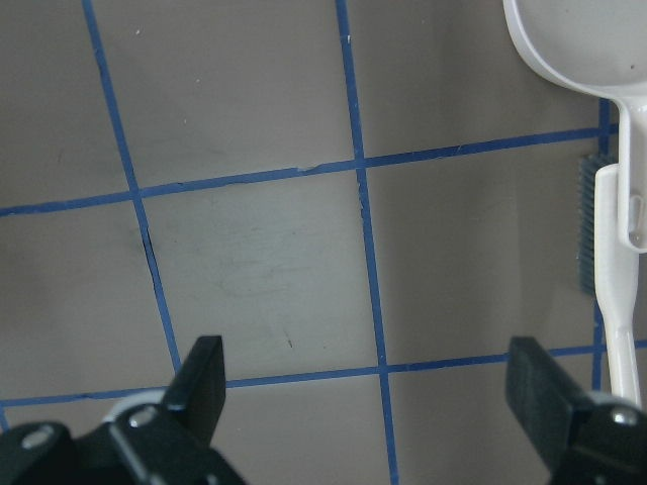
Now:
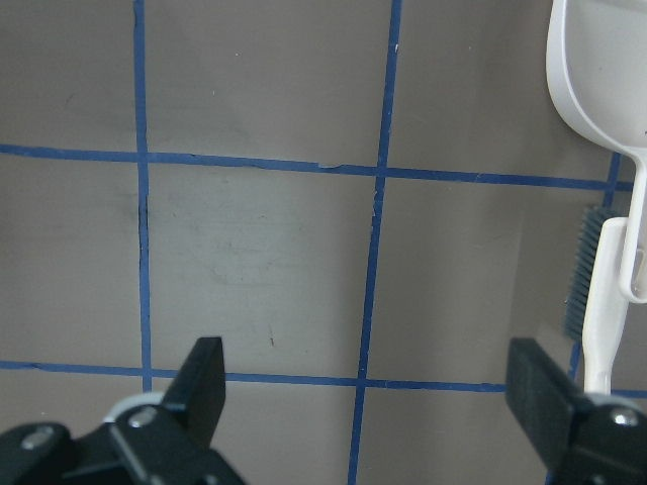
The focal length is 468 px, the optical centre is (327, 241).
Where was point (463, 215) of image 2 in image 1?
[451, 190]
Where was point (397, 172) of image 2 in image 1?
[376, 161]
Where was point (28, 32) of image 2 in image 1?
[13, 102]
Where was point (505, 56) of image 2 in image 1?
[464, 20]
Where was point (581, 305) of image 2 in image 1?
[591, 261]
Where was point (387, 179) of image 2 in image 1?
[368, 169]
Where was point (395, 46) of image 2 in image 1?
[347, 38]
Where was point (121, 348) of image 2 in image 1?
[155, 370]
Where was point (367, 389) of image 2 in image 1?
[390, 375]
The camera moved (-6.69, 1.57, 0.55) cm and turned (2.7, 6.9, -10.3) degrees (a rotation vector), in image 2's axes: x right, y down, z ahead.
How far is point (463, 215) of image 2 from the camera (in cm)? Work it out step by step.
Same point in image 1: (451, 190)
Lens distortion: small
With the camera's turn undone = (451, 190) rotated by (-2.7, -6.9, 10.3) degrees = (397, 230)
Shift in x = 397 - 463 = -66 px
Pixels from centre = 397 - 327 = 70 px
Depth = (focal length × move right - pixels from centre × move ahead) / shift = (468 × (-6.69) - 70 × 0.55) / (-66) = (-3130.92 - 38.5) / (-66) = -3169.42 / (-66) = 48.0 cm
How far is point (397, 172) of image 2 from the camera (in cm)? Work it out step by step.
Same point in image 1: (376, 161)
Lens distortion: small
With the camera's turn undone = (376, 161) rotated by (-2.7, -6.9, 10.3) degrees = (331, 189)
Shift in x = 331 - 397 = -66 px
Pixels from centre = 331 - 327 = 4 px
Depth = (focal length × move right - pixels from centre × move ahead) / shift = (468 × (-6.69) - 4 × 0.55) / (-66) = (-3130.92 - 2.2) / (-66) = -3133.12 / (-66) = 47.5 cm
